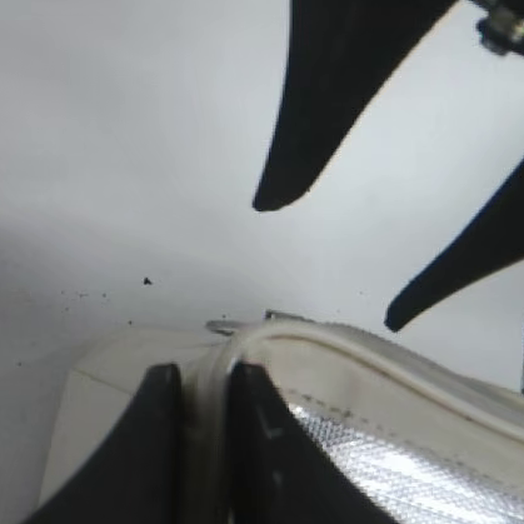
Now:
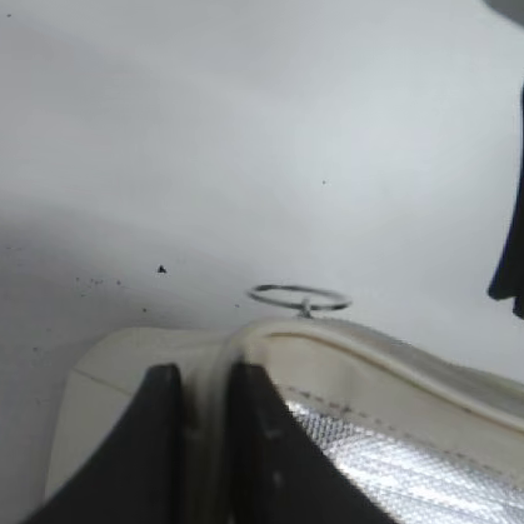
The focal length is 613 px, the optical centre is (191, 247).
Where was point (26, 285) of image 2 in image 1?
[10, 300]
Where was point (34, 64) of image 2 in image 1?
[16, 77]
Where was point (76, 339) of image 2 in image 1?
[61, 353]
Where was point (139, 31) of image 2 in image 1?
[122, 43]
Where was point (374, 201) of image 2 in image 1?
[360, 210]
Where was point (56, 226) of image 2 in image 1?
[40, 240]
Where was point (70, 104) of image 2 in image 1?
[53, 117]
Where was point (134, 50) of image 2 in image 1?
[117, 62]
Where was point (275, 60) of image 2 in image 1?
[259, 70]
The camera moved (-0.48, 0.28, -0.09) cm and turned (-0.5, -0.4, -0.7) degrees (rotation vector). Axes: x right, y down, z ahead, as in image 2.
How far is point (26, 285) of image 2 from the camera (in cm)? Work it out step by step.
Same point in image 1: (10, 300)
Lens distortion: small
Corrected for the turn = (10, 300) rotated by (0.5, 0.4, 0.7) degrees = (14, 292)
Parallax in x = 14 - 26 = -12 px
Pixels from centre = 14 - 191 = -177 px
Depth = (focal length * move right - pixels from centre * move ahead) / parallax = (613 * (-0.48) - (-177) * (-0.09)) / (-12) = (-294.24 - 15.93) / (-12) = -310.17 / (-12) = 25.8 cm
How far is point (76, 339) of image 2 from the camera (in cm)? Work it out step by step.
Same point in image 1: (61, 353)
Lens distortion: small
Corrected for the turn = (61, 353) rotated by (0.5, 0.4, 0.7) degrees = (64, 346)
Parallax in x = 64 - 76 = -12 px
Pixels from centre = 64 - 191 = -127 px
Depth = (focal length * move right - pixels from centre * move ahead) / parallax = (613 * (-0.48) - (-127) * (-0.09)) / (-12) = (-294.24 - 11.43) / (-12) = -305.67 / (-12) = 25.5 cm
